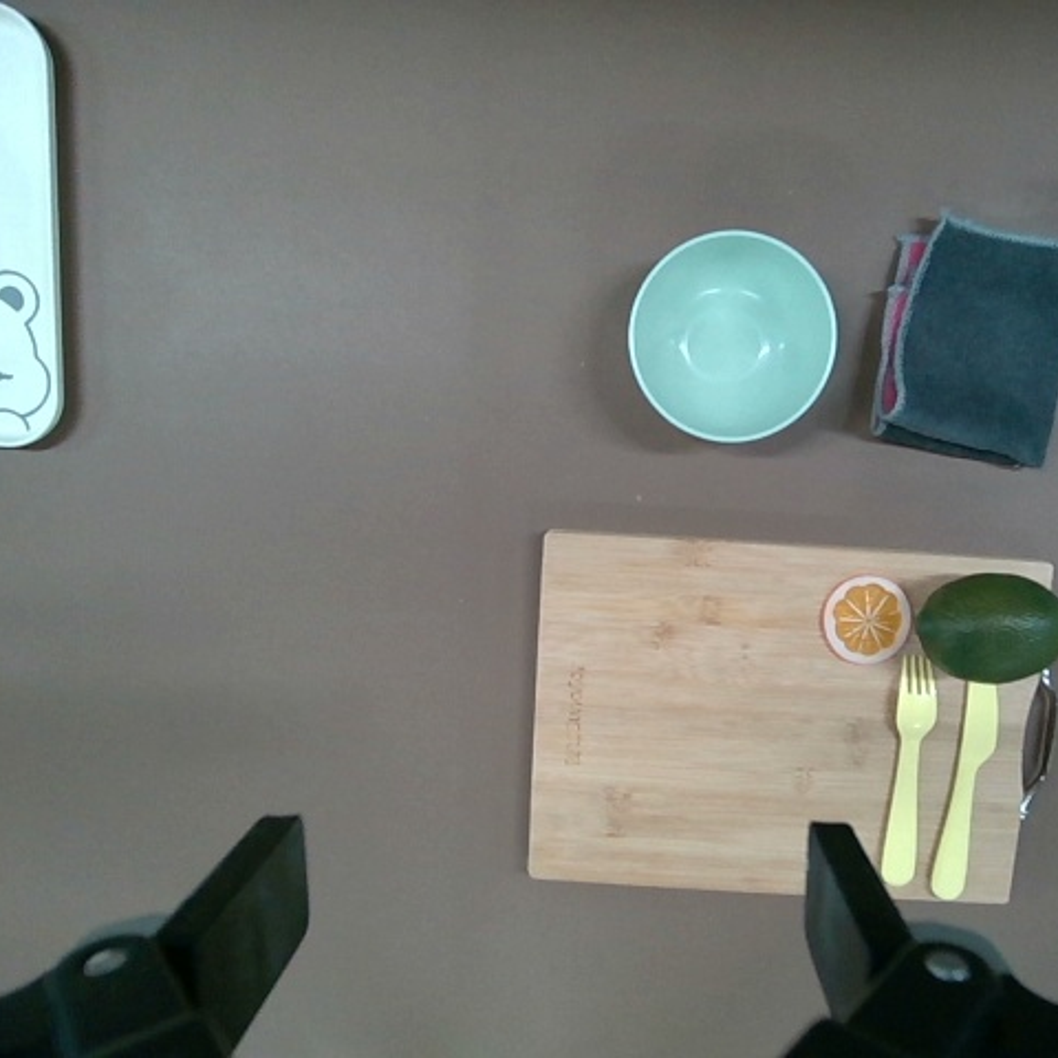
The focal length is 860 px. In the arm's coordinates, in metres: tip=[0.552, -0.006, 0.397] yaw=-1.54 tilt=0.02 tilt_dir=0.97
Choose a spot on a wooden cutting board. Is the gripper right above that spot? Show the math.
Wooden cutting board: pixel (750, 706)
Going straight down, the gripper lands at: (609, 563)
Error right in the picture ≈ 0.091 m
Error up in the picture ≈ -0.096 m
Picture right, in the arm's axes = (cos(yaw), sin(yaw)) = (cos(-1.54), sin(-1.54)) = (0.031, -1.000)
Picture up, in the arm's axes = (-sin(yaw), cos(yaw)) = (1.000, 0.031)
Move = error right × picture right + error up × picture up = 0.091 × (0.031, -1.000) + (-0.096) × (1.000, 0.031) = (-0.093, -0.094) m
Target = tip + move = (0.552, -0.006) + (-0.093, -0.094) = (0.459, -0.100) m
Distance to move = √((-0.093)² + (-0.094)²) = 0.132 m
Lined up (within 0.02 m)? 0.132 ≥ 0.02, so no
